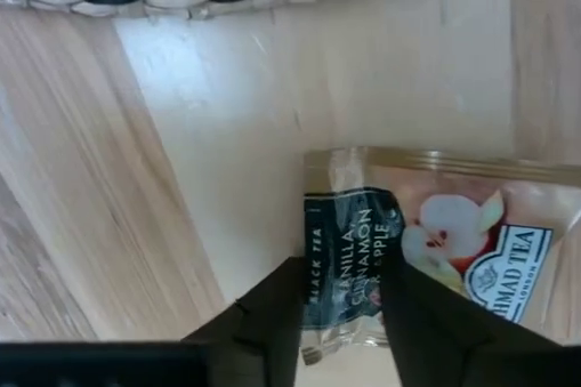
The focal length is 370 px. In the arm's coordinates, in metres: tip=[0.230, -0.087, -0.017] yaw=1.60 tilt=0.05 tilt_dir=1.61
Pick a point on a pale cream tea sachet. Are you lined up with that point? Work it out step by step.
Pale cream tea sachet: at (479, 239)
Going straight down, the gripper lands at: (344, 272)
Offset right in the image ≈ 0.028 m
Offset up in the image ≈ 0.019 m
Image right, in the arm's axes = (cos(yaw), sin(yaw)) = (cos(1.60), sin(1.60)) = (-0.029, 1.000)
Image up, in the arm's axes = (-sin(yaw), cos(yaw)) = (-1.000, -0.029)
Move = offset right × image right + offset up × image up = 0.028 × (-0.029, 1.000) + 0.019 × (-1.000, -0.029) = (-0.020, 0.027) m
New position = tip + move = (0.230, -0.087) + (-0.020, 0.027) = (0.210, -0.060) m
Distance to move = √((-0.020)² + 0.027²) = 0.034 m
Lined up (within 0.02 m)? 0.034 ≥ 0.02, so no
